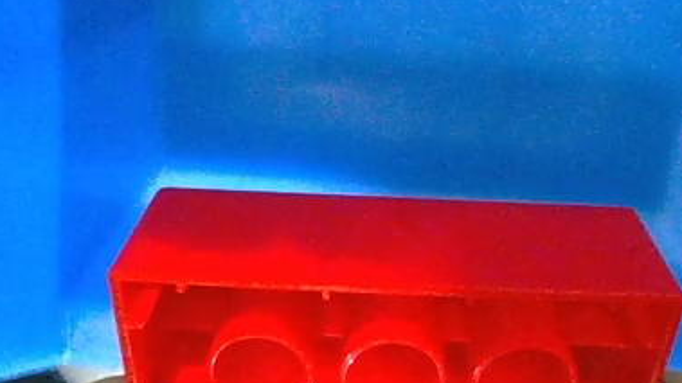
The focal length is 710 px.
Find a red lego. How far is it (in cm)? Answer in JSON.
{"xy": [310, 333], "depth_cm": 8.5}
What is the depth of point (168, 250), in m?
0.08
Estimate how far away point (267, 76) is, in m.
0.17
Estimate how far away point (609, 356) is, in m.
0.09
